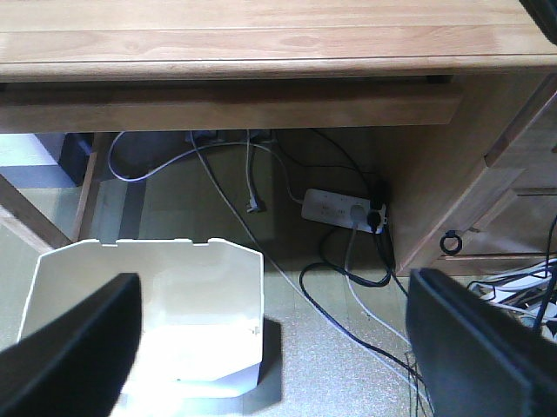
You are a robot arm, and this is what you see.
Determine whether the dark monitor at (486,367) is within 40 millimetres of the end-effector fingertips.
nope
